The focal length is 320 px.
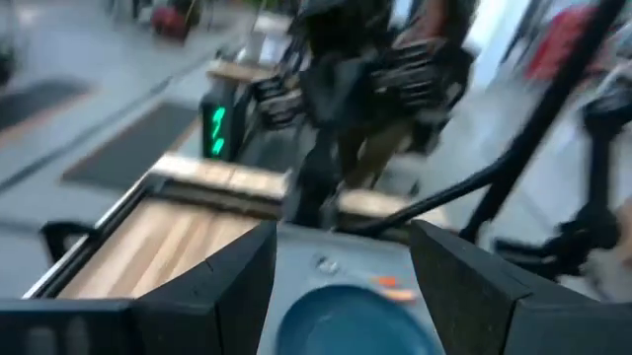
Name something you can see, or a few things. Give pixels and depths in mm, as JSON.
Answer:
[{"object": "plate", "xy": [345, 320], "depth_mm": 532}]

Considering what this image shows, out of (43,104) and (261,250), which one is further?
(43,104)

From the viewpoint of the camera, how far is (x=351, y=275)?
2.029 ft

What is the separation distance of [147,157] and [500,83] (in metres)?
4.635

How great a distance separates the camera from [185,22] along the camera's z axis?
14.921 feet

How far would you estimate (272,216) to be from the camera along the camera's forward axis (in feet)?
2.343

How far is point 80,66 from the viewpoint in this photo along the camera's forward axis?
3385mm

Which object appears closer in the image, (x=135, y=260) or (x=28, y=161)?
(x=135, y=260)

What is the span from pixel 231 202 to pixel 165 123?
251.8cm

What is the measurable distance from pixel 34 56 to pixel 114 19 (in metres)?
2.059

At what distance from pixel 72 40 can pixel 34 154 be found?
2.562 meters

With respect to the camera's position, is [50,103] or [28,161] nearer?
[28,161]

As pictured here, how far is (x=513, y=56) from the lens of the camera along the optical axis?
14.230 ft

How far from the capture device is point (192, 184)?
0.740 m

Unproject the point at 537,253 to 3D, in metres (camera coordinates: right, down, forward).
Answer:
(0.520, 0.176, 0.751)

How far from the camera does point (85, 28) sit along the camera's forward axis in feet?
14.581

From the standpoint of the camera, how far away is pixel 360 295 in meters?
0.553

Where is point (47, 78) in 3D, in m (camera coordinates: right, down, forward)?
(-2.663, -1.001, 3.110)
